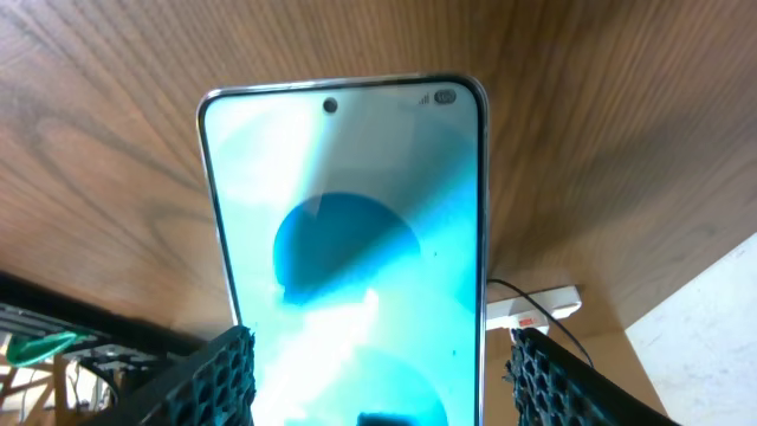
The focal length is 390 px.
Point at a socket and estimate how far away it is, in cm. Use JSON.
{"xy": [560, 302], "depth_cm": 53.0}
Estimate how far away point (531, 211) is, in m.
0.340
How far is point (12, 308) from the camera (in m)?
0.328
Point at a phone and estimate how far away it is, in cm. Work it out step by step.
Pixel: (349, 213)
Edge pixels: (221, 250), (485, 250)
Apparent span = 485 - 221 = 264 px
True span: about 6.8 cm
Depth = focal length * true span / apparent span = 390 * 6.8 / 264 = 10.0 cm
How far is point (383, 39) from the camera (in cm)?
18.0
